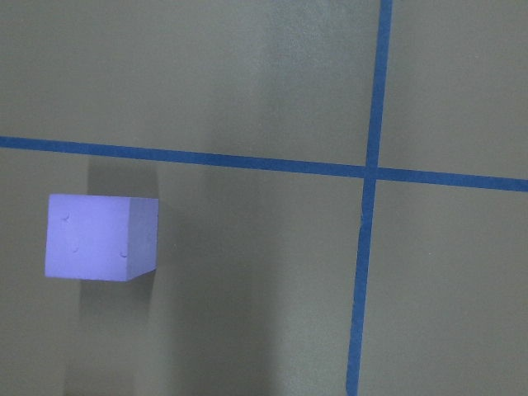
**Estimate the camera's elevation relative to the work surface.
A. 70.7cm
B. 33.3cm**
B

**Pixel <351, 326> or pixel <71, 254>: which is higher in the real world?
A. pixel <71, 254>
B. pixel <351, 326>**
A

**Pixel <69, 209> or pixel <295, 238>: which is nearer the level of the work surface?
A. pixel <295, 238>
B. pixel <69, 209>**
A

